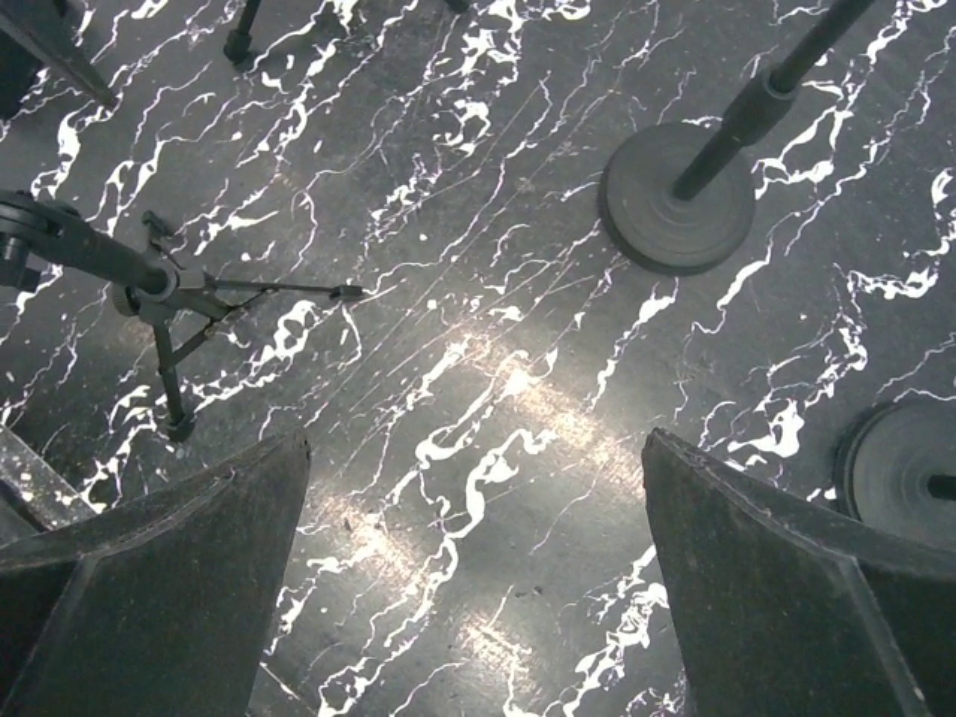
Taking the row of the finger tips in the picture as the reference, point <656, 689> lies below it.
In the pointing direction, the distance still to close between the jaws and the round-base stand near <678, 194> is 264 millimeters.
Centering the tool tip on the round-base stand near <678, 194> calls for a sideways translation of 137 millimeters right.
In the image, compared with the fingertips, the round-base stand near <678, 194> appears higher.
